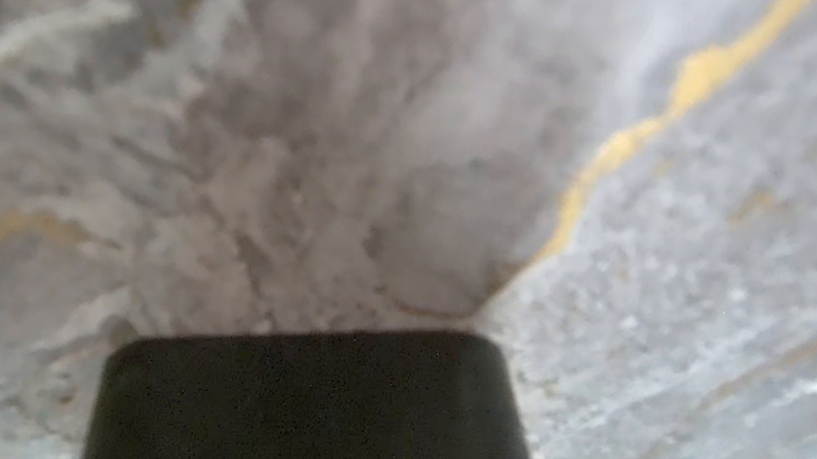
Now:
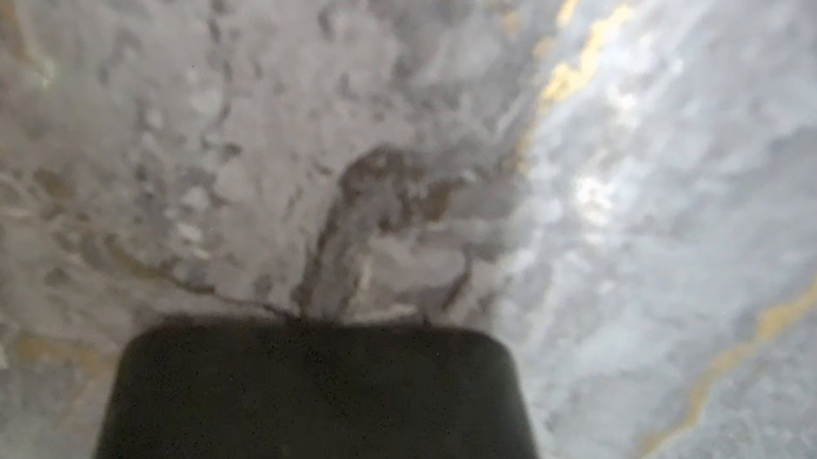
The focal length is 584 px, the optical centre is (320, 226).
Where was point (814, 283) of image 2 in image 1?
[775, 8]
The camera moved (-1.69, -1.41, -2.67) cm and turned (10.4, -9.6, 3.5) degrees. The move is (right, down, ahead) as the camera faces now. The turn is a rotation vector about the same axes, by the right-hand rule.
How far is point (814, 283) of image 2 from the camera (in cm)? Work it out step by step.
In image 1: (775, 8)
Lens distortion: small, but non-square pixels can throw off triangulation
Depth by eye ≈ 6.1 cm
